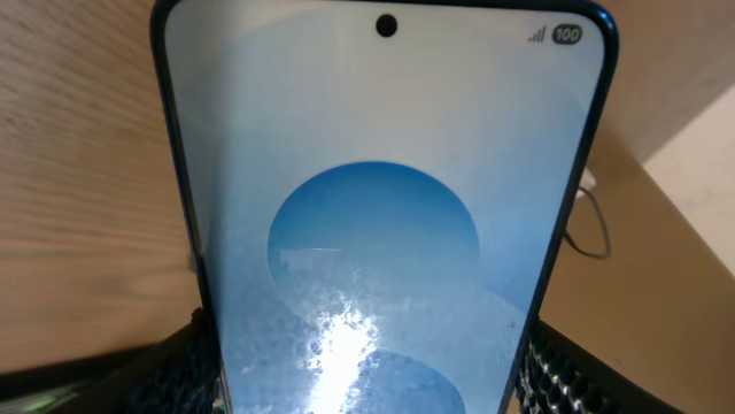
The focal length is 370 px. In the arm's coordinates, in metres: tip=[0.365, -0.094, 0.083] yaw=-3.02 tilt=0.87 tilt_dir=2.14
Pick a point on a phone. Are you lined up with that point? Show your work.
Phone: pixel (379, 207)
Spot straight below the gripper: (366, 339)
Error right in the picture ≈ 0.014 m
Error up in the picture ≈ 0.032 m
Picture right, in the arm's axes = (cos(yaw), sin(yaw)) = (cos(-3.02), sin(-3.02)) = (-0.993, -0.121)
Picture up, in the arm's axes = (-sin(yaw), cos(yaw)) = (0.121, -0.993)
Move = error right · picture right + error up · picture up = 0.014 · (-0.993, -0.121) + 0.032 · (0.121, -0.993) = (-0.010, -0.033) m
Target = tip + move = (0.365, -0.094) + (-0.010, -0.033) = (0.355, -0.127) m
Distance to move = √((-0.010)² + (-0.033)²) = 0.034 m
Lined up (within 0.02 m)? 0.034 ≥ 0.02, so no
